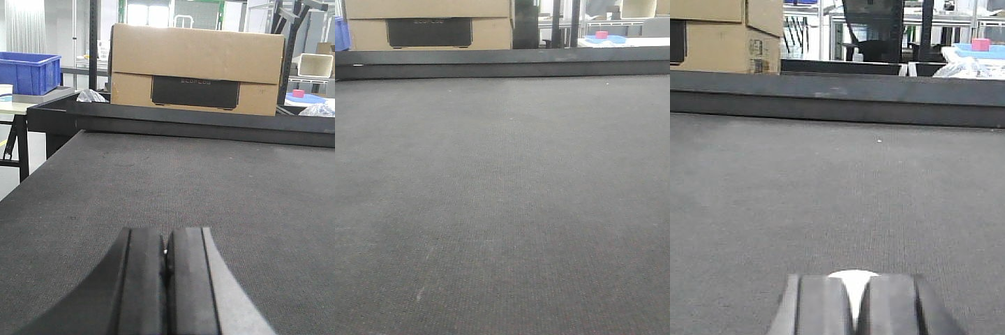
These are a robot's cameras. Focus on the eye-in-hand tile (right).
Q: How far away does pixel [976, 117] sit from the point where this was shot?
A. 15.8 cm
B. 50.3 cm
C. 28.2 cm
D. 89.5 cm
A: D
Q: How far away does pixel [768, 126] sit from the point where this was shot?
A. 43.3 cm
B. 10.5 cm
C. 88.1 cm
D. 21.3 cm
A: C
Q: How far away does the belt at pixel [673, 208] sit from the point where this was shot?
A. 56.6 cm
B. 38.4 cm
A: A
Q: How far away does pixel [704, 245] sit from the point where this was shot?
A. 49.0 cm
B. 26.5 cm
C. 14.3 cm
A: A
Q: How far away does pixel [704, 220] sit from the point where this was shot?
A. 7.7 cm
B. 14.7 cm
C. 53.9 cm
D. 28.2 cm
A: C
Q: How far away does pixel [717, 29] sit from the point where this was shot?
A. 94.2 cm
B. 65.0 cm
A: A
